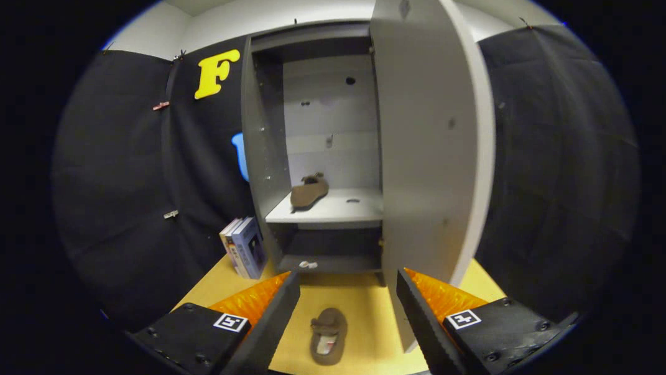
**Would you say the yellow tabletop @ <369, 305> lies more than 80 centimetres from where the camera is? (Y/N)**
N

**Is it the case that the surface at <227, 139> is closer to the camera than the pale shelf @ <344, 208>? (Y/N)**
N

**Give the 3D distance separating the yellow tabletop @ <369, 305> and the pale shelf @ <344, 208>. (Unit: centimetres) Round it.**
about 36 centimetres

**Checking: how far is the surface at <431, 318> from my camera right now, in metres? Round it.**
about 0.07 metres

